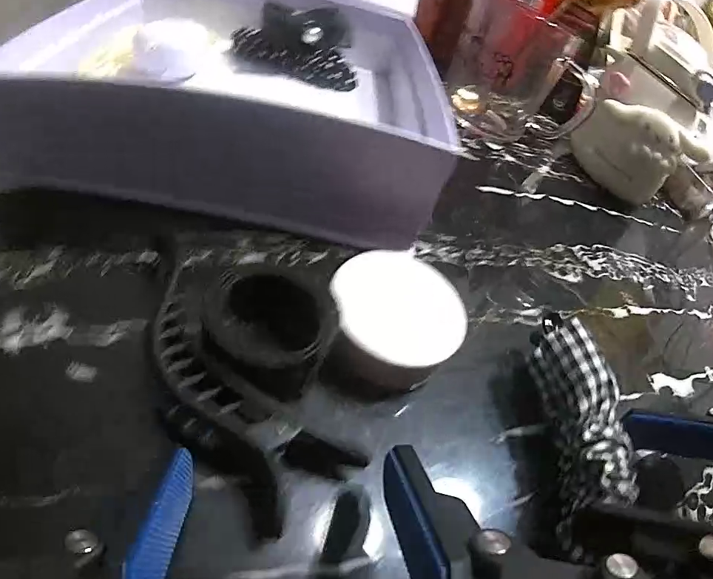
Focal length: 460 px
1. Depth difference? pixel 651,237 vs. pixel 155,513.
26.4 centimeters.
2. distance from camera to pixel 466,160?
Looks like 30.0 centimeters.
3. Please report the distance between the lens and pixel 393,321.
Looks like 15.4 centimeters.
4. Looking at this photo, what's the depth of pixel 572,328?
Looks like 16.6 centimeters.
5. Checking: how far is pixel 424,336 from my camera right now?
It's 15.4 centimeters away.
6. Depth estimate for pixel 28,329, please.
I'd estimate 13.1 centimeters.
